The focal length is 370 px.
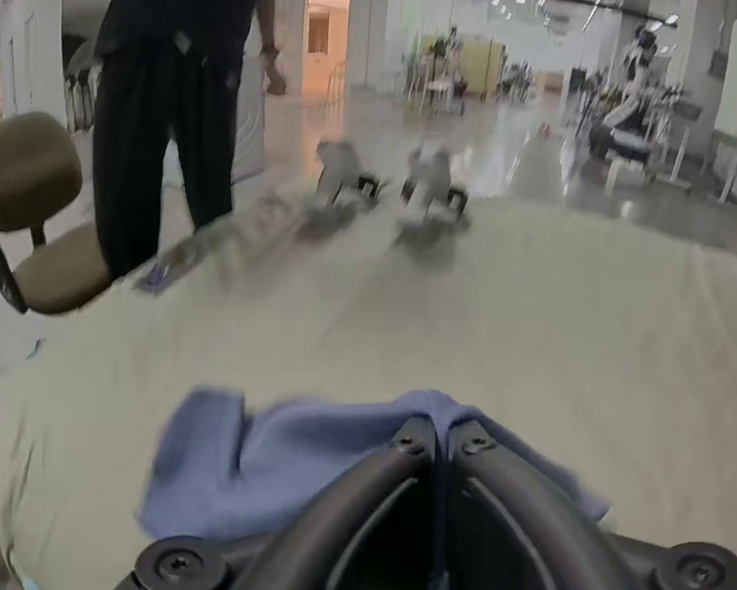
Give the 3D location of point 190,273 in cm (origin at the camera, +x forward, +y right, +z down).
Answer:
(65.1, -33.5, -3.3)

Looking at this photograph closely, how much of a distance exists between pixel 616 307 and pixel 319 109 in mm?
5769

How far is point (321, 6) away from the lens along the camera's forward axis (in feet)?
18.578

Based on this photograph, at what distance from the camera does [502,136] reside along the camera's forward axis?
4.058 m

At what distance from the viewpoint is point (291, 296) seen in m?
0.593

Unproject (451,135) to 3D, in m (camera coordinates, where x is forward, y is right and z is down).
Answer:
(3.941, 0.911, -1.848)

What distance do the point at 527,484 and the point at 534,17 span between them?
25.032 ft

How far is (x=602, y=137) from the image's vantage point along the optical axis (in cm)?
313.6

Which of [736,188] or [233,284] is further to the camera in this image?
[736,188]

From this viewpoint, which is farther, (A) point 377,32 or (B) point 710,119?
(A) point 377,32

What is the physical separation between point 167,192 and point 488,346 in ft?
8.284

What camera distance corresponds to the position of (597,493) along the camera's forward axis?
0.296 m

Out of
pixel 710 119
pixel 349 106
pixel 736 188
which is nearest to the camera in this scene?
pixel 736 188

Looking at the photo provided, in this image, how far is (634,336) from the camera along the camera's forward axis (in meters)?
0.480

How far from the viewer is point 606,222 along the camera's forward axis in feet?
2.717

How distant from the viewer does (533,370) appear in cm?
44.7

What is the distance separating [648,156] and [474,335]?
153.35 inches

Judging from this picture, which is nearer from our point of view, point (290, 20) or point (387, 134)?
point (387, 134)

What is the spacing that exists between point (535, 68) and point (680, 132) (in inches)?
143.09

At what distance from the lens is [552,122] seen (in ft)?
15.319

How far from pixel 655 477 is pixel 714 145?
5.496m

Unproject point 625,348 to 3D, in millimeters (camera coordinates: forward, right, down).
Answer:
(462, 380, 89)

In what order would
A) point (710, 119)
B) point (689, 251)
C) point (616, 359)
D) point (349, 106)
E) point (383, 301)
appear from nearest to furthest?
point (616, 359) → point (383, 301) → point (689, 251) → point (710, 119) → point (349, 106)
